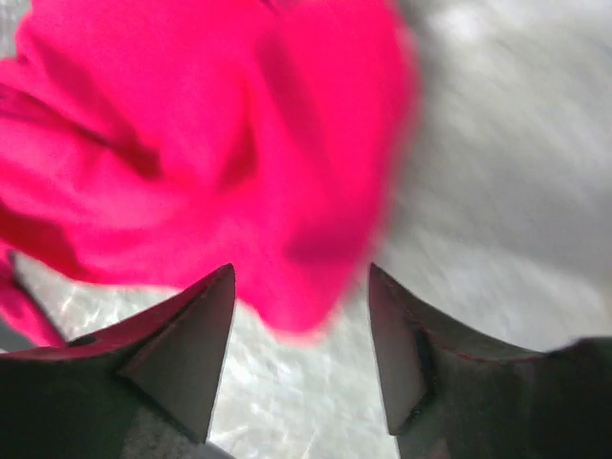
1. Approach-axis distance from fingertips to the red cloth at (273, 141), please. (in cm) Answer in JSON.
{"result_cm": 3.6}
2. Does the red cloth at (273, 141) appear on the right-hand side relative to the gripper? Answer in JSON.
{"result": false}
